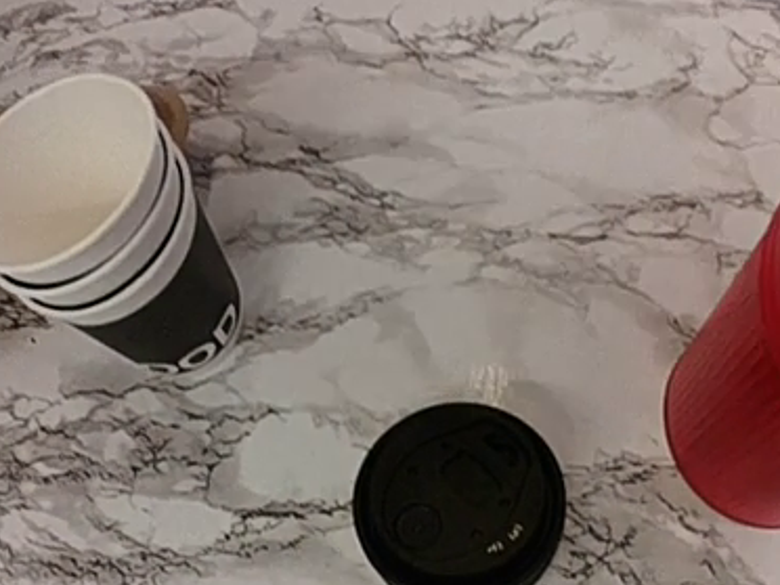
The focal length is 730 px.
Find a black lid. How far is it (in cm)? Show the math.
Location: (462, 493)
Opposite edges: (386, 432), (536, 582)
Span in the image = √((536 - 386)² + (582 - 432)²) = 212 px
True span ≈ 8.7 cm
Depth = focal length · true span / span in the image = 730 · 8.7 / 212 = 30.0 cm
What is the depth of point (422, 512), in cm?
28.6
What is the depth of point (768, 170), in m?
0.367
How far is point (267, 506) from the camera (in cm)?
32.7
